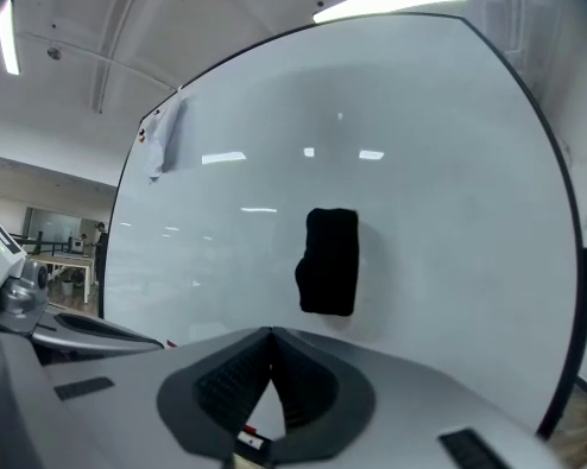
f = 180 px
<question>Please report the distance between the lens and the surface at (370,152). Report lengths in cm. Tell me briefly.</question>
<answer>The camera is separated from the surface at (370,152) by 22.3 cm.</answer>
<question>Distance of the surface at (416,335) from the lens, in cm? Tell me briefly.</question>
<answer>The z-distance from the camera to the surface at (416,335) is 16.9 cm.</answer>
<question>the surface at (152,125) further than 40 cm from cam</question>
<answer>yes</answer>
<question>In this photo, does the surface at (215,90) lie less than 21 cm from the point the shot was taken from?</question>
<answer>no</answer>
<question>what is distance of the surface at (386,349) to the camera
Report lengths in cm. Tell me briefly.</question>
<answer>The surface at (386,349) has a depth from the camera of 17.6 cm.</answer>
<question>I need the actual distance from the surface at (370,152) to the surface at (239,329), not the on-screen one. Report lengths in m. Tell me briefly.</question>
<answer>The Euclidean distance from the surface at (370,152) to the surface at (239,329) measures 0.311 m.</answer>
